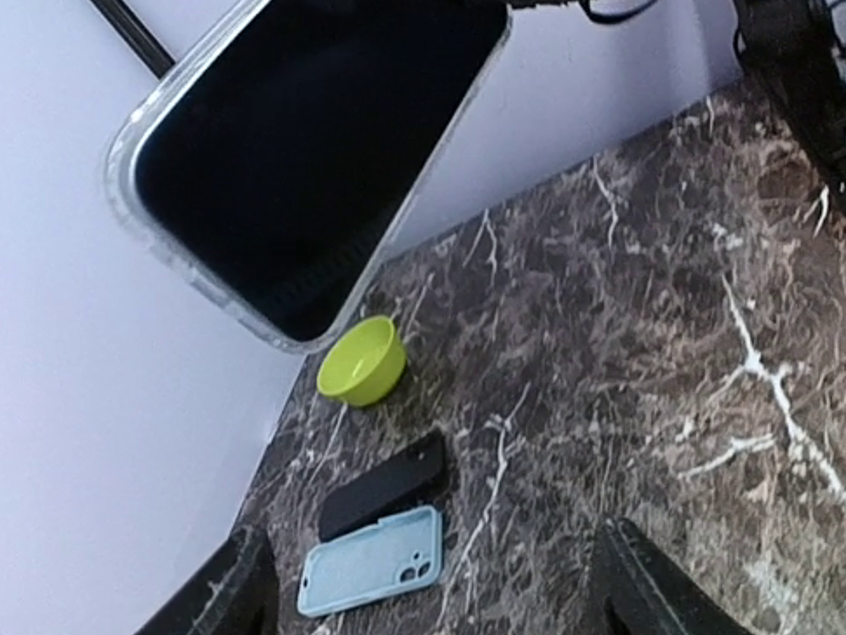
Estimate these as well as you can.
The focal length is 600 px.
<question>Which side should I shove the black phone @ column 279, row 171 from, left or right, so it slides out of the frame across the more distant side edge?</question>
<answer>left</answer>
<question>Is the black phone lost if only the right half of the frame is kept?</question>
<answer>yes</answer>
